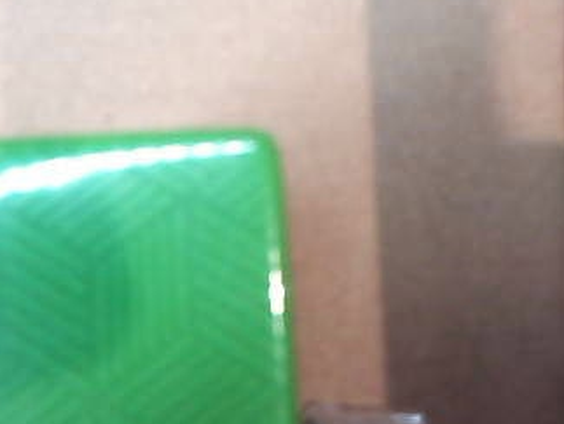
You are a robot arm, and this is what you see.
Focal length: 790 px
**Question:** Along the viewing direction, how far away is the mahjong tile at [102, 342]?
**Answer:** Approximately 6.0 centimetres.

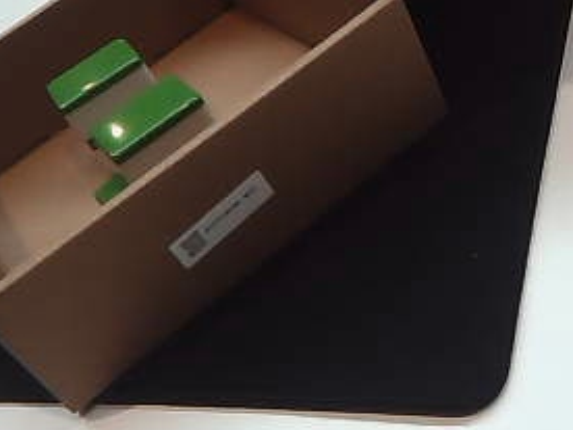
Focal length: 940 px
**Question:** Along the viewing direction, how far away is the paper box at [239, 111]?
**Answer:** Approximately 32.4 centimetres.

